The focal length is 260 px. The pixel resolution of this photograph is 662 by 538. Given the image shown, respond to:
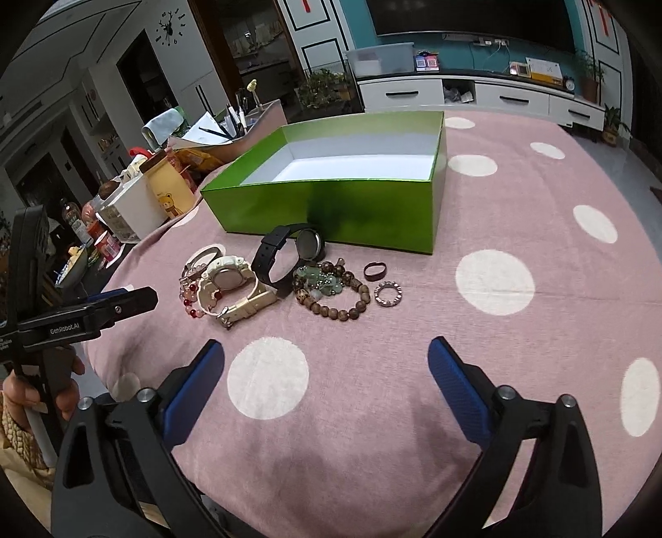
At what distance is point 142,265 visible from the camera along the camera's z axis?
36.7cm

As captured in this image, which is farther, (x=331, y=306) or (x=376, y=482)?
(x=331, y=306)

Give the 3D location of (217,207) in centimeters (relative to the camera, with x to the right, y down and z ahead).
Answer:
(-14.0, -7.8, 29.8)

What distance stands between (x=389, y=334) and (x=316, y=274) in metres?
0.08

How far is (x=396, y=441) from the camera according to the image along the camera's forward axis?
0.12m

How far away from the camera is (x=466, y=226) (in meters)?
0.22

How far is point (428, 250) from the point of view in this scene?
21.1cm

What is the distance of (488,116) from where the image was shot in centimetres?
40.1

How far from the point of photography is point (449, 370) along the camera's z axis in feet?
0.29

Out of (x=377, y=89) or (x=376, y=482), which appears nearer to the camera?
(x=376, y=482)

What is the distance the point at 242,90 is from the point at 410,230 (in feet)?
1.92

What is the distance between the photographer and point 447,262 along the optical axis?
20.3 centimetres

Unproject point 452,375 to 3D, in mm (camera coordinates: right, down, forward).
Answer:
(49, 42, 86)

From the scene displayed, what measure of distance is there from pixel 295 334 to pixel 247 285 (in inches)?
3.37

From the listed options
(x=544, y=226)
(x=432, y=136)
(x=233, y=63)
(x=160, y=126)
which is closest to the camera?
(x=544, y=226)

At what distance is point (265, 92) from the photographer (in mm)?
2741

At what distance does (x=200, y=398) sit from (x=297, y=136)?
420 millimetres
